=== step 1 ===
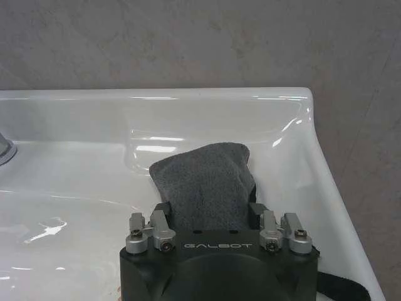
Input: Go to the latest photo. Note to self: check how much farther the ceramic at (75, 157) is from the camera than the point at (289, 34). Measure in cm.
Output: Close to 6.8 centimetres.
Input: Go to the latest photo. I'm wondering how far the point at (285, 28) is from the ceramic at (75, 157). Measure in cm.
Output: I get 29.1 centimetres.
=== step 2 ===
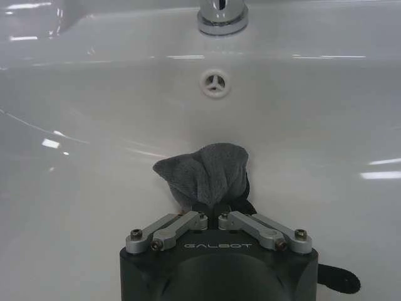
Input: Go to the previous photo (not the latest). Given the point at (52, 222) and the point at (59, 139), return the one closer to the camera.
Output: Closer: the point at (52, 222)
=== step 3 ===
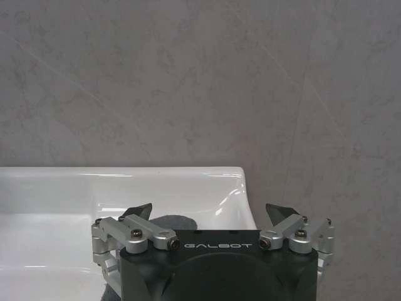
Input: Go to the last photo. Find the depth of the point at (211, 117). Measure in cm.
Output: 34.4 centimetres from the camera.
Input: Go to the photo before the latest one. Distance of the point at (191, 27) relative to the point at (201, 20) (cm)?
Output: Around 1.2 centimetres, point to point.
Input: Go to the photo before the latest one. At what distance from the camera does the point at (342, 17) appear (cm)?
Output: Around 22.0 centimetres.
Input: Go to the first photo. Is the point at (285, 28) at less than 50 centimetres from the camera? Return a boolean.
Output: true
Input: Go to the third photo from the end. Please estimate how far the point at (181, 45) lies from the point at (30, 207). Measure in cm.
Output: Around 24.9 centimetres.
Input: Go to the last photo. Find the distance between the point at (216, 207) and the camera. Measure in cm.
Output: 36.1 centimetres, roughly.
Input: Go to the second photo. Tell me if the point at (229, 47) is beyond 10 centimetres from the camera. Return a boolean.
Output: true
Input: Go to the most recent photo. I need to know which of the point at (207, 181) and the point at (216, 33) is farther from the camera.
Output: The point at (207, 181) is more distant.
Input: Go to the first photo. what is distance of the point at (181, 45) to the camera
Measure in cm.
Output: It's roughly 27.1 centimetres from the lens.
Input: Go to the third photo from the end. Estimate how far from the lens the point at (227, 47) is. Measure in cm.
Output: Looks like 26.6 centimetres.
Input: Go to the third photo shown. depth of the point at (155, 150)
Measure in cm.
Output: I'd say 36.3 centimetres.
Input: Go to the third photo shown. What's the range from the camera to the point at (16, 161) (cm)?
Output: Somewhere near 36.1 centimetres.
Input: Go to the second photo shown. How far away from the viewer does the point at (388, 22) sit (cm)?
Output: Around 20.9 centimetres.
